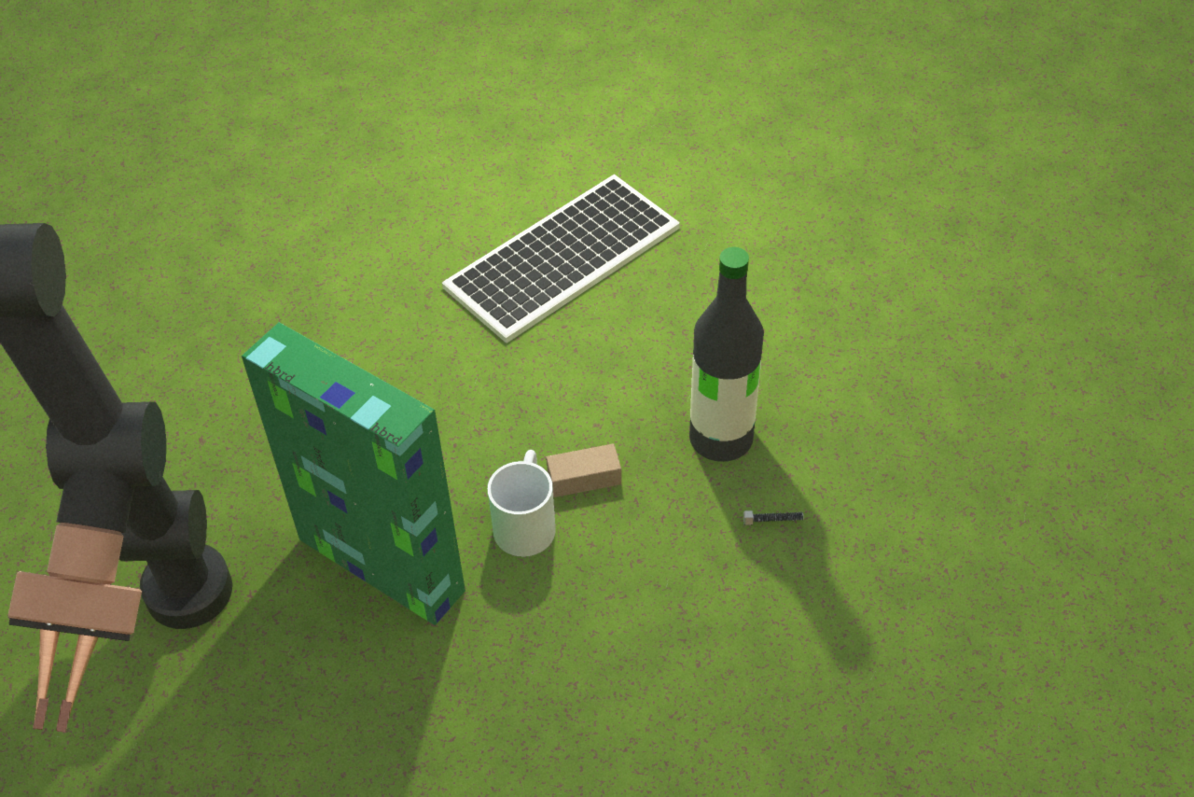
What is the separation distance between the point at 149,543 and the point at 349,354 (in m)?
0.431

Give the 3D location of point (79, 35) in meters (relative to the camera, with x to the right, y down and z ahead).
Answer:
(-0.796, -0.558, 2.270)

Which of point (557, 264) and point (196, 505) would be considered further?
point (557, 264)

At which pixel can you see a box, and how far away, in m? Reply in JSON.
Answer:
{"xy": [359, 470], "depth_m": 1.439}

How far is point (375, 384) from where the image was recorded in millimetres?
1396

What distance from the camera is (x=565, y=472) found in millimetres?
1685

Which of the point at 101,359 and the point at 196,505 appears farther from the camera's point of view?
the point at 101,359

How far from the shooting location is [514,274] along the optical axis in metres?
1.905

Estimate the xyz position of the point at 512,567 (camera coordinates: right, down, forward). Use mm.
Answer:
(-94, 189, 1642)

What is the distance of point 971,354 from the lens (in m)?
1.826

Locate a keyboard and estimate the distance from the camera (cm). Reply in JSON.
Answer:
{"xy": [560, 258], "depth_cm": 192.2}

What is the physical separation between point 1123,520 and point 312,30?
1.387m

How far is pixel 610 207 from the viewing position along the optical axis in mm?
1980

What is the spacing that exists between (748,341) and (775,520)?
0.220 m

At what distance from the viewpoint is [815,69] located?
85.91 inches

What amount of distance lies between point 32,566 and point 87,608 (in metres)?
0.500

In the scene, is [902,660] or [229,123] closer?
[902,660]

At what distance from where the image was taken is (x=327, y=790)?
1.480 meters

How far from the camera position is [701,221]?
6.509 feet
